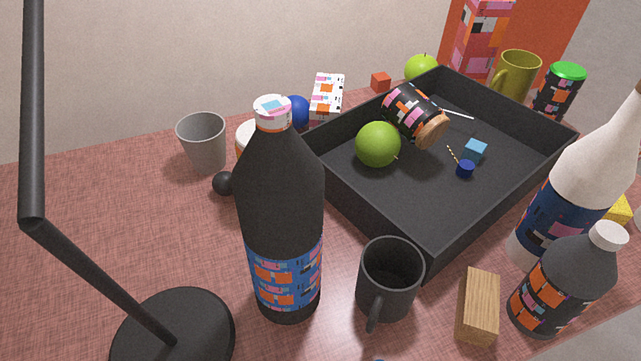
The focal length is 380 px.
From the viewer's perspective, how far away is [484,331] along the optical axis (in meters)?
0.453

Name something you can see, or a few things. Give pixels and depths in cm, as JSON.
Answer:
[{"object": "jar", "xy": [414, 115], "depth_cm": 62.3}, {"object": "block", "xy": [478, 307], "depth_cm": 47.0}, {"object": "mug", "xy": [516, 76], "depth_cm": 79.2}, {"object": "cube", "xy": [380, 82], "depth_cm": 85.0}]

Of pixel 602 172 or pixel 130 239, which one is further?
pixel 130 239

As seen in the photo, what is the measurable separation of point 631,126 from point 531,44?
1.994 m

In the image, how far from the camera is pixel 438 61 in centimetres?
214.4

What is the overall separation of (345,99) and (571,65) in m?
0.442

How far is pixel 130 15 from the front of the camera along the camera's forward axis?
0.781m

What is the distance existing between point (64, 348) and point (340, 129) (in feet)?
1.708

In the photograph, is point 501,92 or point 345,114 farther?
point 501,92

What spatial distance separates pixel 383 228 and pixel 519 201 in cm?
27.3

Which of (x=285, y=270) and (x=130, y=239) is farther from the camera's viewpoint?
(x=130, y=239)

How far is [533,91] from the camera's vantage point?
92.07 inches

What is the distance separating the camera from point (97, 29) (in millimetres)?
776

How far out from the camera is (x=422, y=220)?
24.18 inches

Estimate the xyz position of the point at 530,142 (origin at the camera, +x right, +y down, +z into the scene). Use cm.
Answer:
(40.6, -7.4, 73.9)

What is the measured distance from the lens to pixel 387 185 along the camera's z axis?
666mm

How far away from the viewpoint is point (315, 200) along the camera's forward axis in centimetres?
34.5

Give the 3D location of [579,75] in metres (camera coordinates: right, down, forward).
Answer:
(0.478, -0.194, 0.706)
